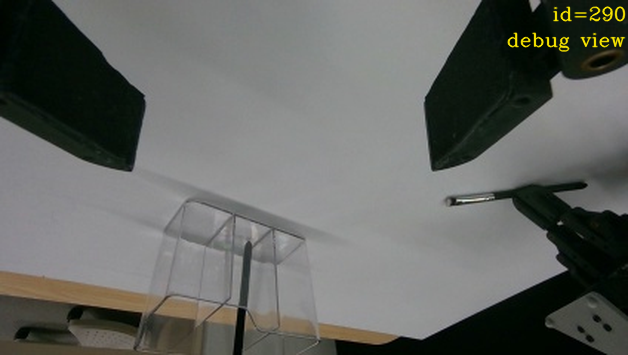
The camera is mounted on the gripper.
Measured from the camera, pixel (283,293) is 27 cm away.
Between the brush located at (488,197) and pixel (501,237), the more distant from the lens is pixel (501,237).
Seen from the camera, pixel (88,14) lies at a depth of 16 cm.
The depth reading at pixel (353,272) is 40 cm.
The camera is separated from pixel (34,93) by 6 cm.
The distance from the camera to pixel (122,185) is 25 cm.
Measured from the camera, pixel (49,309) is 151 cm away.
